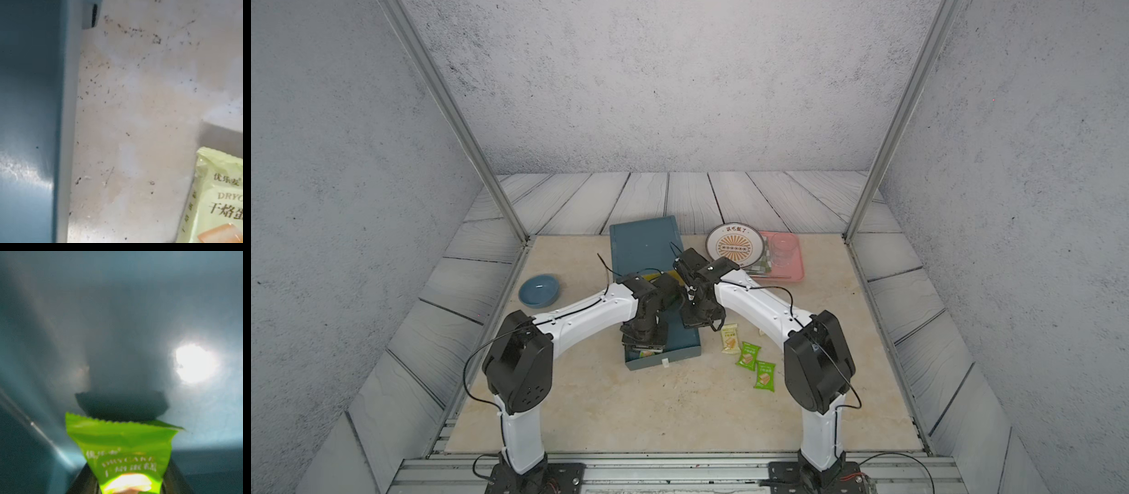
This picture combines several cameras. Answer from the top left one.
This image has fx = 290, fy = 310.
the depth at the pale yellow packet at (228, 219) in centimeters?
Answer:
19.8 cm or so.
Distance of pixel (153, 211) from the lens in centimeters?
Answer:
20.9 cm or so.
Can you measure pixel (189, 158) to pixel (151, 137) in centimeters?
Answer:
It comes to 2.8 cm.
